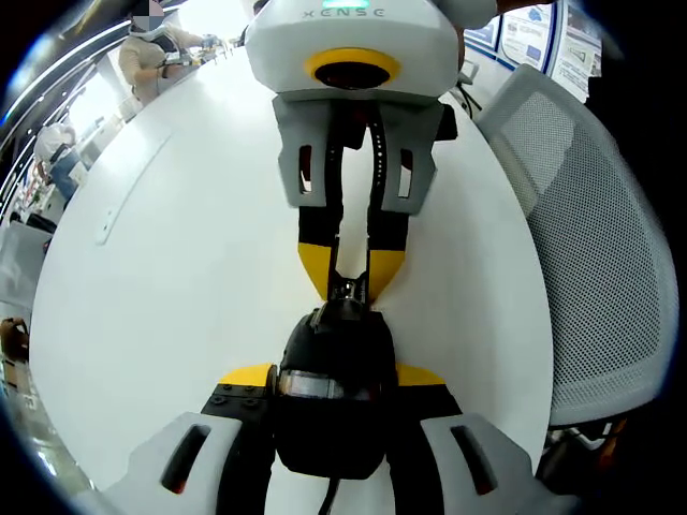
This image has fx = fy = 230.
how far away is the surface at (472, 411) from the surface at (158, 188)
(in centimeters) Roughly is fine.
46
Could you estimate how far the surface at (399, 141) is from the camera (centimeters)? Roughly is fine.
9
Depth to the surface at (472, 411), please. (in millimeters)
125
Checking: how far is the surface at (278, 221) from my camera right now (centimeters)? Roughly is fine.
21
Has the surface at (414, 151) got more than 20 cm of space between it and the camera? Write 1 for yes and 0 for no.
0
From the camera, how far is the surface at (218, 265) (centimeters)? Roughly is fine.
19
